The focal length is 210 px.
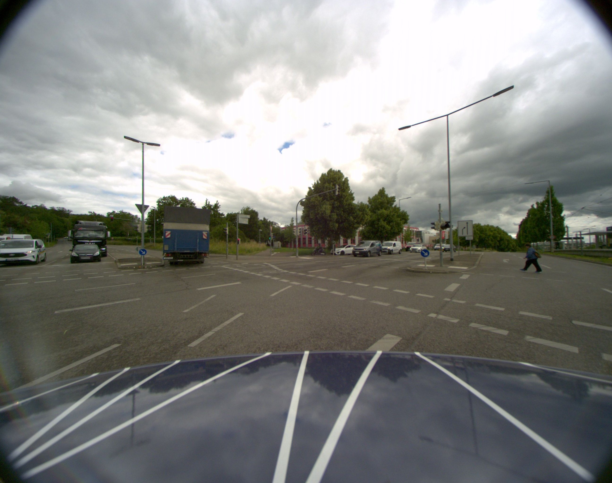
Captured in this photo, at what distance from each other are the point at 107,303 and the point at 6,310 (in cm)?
209

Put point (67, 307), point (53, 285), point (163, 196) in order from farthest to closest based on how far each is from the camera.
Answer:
point (163, 196)
point (53, 285)
point (67, 307)

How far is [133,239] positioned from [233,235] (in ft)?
193

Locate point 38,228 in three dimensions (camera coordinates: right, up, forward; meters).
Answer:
(-63.75, 3.67, 50.91)

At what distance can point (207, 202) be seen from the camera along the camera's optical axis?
43.4m

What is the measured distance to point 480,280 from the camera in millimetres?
9161

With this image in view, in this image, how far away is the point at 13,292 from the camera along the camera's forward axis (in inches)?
291

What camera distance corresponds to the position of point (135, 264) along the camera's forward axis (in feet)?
51.5

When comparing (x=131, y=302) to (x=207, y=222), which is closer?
(x=131, y=302)

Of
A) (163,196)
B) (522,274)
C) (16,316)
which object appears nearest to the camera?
(16,316)

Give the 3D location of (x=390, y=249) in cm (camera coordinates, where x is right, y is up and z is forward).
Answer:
(1089, -74, 2799)

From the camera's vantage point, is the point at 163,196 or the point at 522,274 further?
the point at 163,196

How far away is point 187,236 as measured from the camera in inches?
524

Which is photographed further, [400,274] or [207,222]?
[207,222]

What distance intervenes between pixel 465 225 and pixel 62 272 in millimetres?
31637

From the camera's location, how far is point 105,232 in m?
23.4

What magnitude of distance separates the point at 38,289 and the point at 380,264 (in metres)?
17.5

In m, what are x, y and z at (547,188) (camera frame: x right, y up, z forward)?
(38.69, 8.97, 34.61)

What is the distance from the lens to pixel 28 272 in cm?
1272

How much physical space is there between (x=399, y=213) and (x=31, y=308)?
4489cm

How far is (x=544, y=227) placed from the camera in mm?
34041

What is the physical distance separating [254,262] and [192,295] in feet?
32.5

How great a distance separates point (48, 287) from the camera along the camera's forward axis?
8.27 meters
